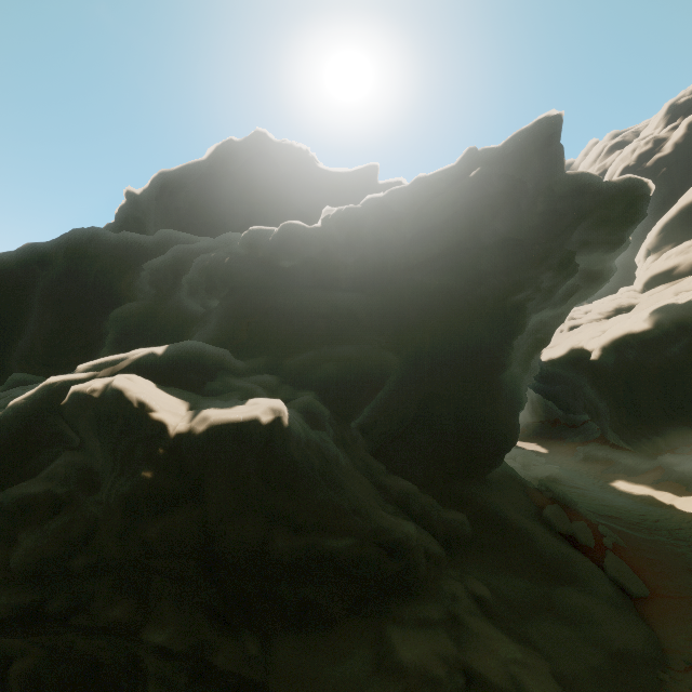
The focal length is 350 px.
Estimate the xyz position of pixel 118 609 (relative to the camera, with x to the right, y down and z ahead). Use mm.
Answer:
(-3824, 4423, 5812)

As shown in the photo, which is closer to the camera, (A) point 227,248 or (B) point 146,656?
(B) point 146,656

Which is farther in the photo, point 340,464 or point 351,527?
point 340,464

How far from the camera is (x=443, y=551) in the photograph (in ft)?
31.7

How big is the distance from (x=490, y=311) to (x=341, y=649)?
42.1 ft

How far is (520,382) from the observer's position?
614 inches

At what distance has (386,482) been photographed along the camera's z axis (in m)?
10.9

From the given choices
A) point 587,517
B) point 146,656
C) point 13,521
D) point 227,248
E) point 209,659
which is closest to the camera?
point 209,659

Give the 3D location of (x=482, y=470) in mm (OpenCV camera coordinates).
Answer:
(5405, 4935, 13672)

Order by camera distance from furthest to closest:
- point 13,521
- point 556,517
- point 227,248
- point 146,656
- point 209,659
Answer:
point 227,248 → point 556,517 → point 13,521 → point 146,656 → point 209,659

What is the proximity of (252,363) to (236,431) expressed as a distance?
6.24m

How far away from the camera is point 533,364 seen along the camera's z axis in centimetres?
2111

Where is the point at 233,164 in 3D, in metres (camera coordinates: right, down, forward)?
(-14.48, -23.21, 44.34)

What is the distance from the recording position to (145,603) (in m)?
6.07

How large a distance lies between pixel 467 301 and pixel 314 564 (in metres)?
12.1

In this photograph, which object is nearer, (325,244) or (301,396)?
(301,396)

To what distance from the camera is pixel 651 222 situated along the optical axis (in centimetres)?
4656

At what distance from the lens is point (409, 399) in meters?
13.9

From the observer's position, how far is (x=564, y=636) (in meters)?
8.67

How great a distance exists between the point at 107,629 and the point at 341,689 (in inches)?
168

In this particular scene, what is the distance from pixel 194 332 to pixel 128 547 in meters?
13.0

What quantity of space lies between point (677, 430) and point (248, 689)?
31.1 meters

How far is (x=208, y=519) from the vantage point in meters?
6.52
